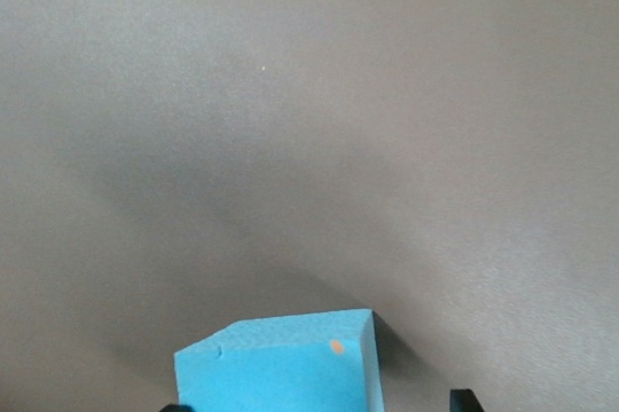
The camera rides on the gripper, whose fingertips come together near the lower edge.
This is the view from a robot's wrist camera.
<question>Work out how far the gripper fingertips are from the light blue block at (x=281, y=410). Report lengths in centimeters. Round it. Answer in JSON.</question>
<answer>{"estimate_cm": 3}</answer>
